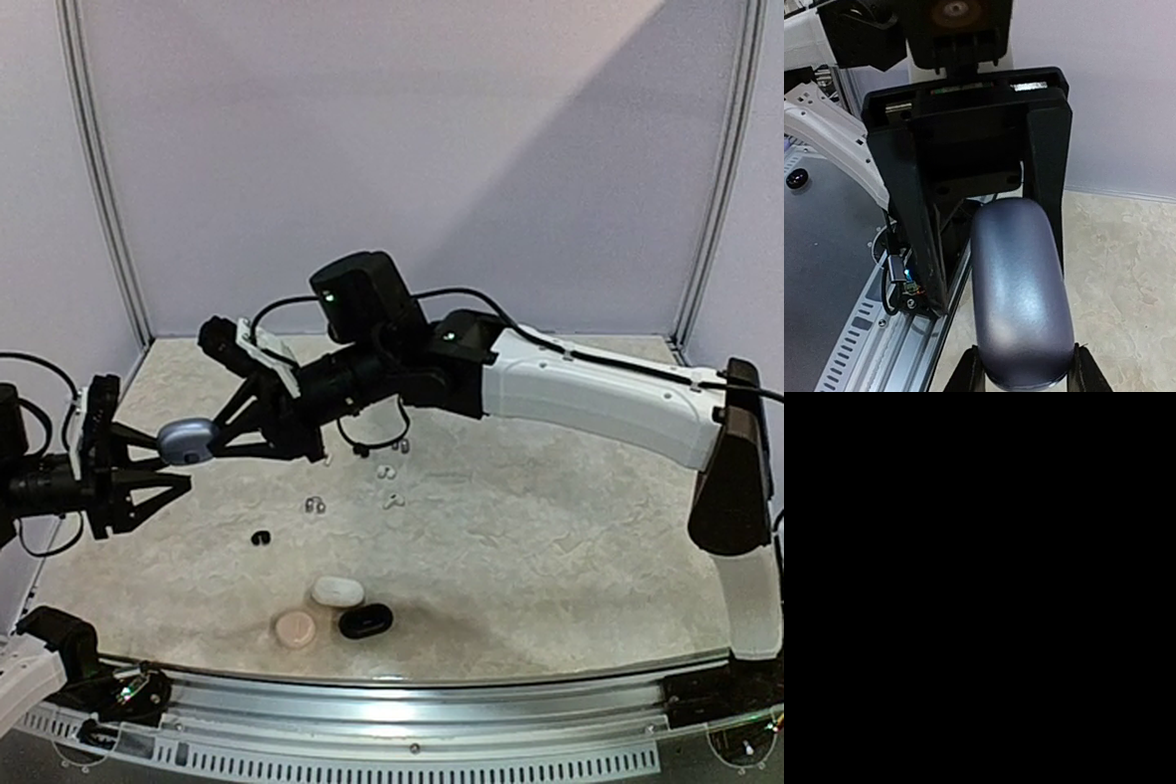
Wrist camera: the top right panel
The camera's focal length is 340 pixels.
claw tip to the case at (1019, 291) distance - 0.031 m.
